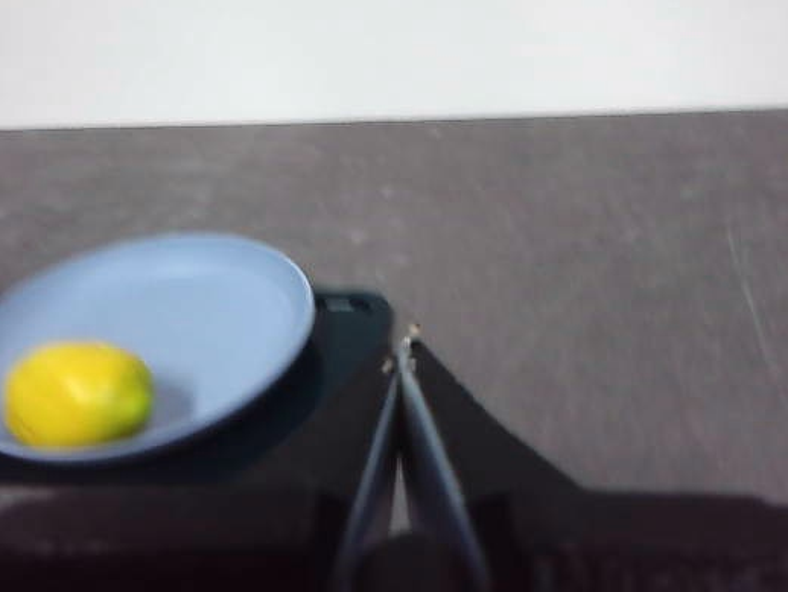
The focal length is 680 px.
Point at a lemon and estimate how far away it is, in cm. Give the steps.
Position in the image: (76, 394)
Edge pixels: (77, 343), (77, 448)
Apparent size = 448 - 343 = 105 px
Real size: about 4.9 cm
Depth = focal length * real size / apparent size = 680 * 4.9 / 105 = 31.7 cm
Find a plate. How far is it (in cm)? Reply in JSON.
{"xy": [207, 303], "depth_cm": 43.9}
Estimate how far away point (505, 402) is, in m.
0.368
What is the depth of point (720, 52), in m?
0.709
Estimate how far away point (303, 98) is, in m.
0.764
